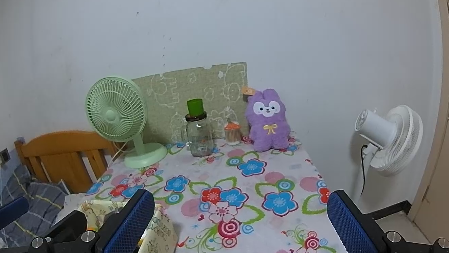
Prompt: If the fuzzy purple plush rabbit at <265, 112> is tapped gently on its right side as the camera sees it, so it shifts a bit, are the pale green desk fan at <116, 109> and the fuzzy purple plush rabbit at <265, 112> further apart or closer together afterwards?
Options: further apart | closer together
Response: closer together

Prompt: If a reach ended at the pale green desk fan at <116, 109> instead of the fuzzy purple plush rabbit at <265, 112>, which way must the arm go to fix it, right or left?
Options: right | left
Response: right

